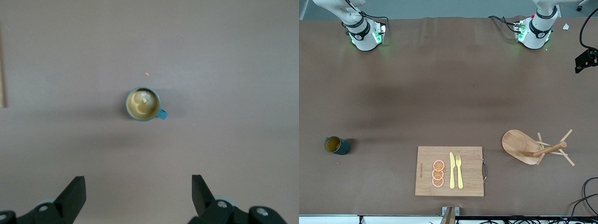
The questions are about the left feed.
camera-to-cup at (144,104) distance - 517 millimeters
Aim at the cup at (144,104) image vertical direction - Up
